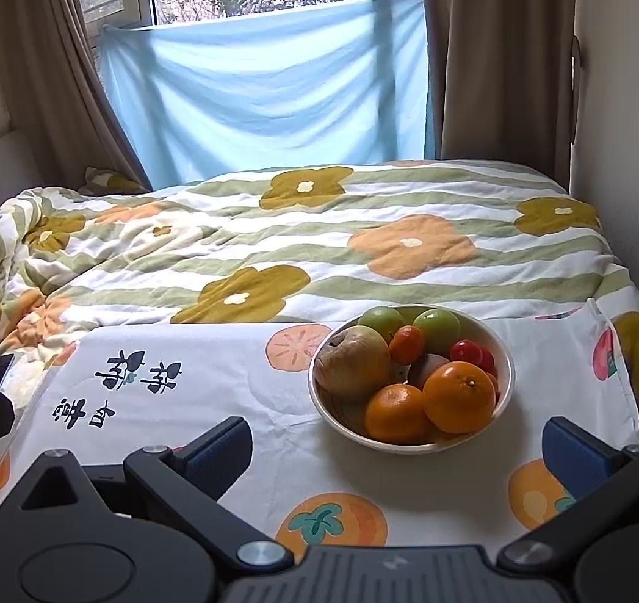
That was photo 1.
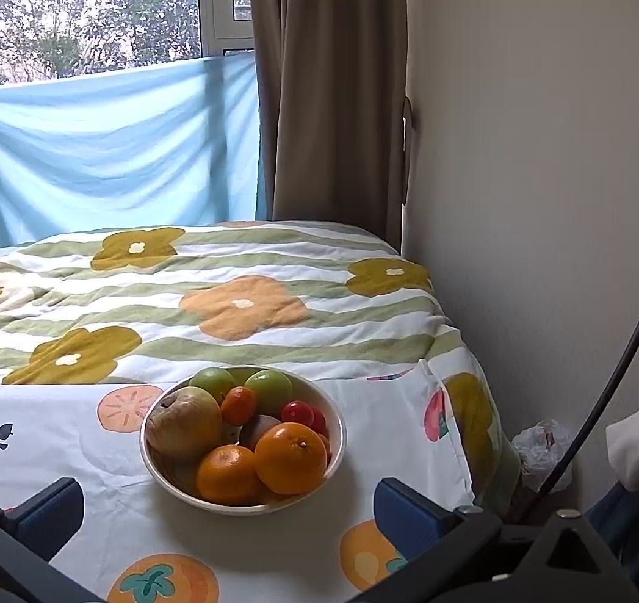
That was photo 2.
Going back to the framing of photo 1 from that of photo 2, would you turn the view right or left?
left

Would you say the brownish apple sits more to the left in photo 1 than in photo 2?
no

